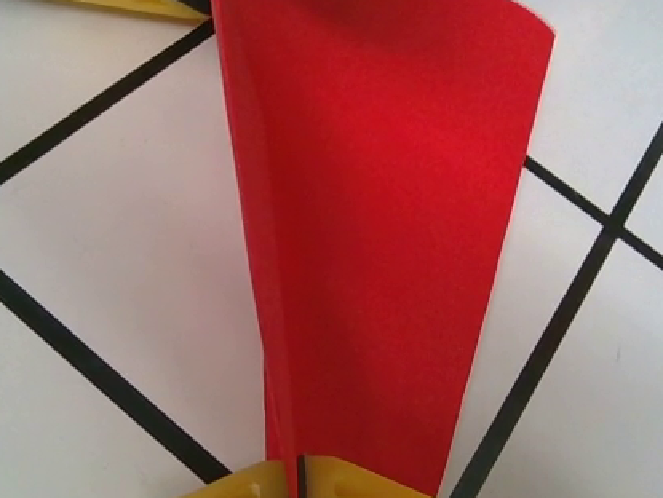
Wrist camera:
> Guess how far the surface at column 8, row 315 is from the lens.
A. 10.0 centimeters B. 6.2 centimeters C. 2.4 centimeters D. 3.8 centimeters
A.
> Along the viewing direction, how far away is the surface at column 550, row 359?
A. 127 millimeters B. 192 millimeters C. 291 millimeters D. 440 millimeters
A.
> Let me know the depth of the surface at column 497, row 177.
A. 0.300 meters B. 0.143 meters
B.
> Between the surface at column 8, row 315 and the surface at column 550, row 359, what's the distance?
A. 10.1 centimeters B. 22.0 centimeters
A.
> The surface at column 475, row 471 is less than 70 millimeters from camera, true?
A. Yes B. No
B.
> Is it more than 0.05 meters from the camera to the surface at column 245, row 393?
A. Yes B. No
A.
